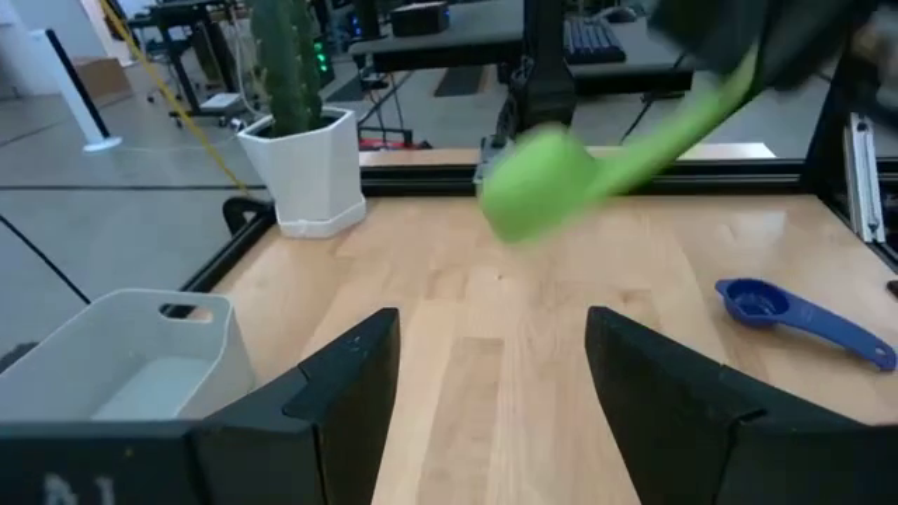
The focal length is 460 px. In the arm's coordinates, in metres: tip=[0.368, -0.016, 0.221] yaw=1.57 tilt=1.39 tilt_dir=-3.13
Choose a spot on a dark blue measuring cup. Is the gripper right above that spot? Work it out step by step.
Dark blue measuring cup: pixel (762, 306)
Going straight down, the gripper lands: below the picture
Gap right in the picture ≈ 0.247 m
Gap up in the picture ≈ 0.235 m
Picture right, in the arm's axes = (cos(yaw), sin(yaw)) = (cos(1.57), sin(1.57)) = (0.001, 1.000)
Picture up, in the arm's axes = (-sin(yaw), cos(yaw)) = (-1.000, 0.001)
Move = gap right × picture right + gap up × picture up = 0.247 × (0.001, 1.000) + 0.235 × (-1.000, 0.001) = (-0.235, 0.247) m
Goal = tip + move = (0.368, -0.016) + (-0.235, 0.247) = (0.133, 0.231) m
Distance to move = √((-0.235)² + 0.247²) = 0.341 m
Lined up (within 0.02 m)? 0.341 ≥ 0.02, so no
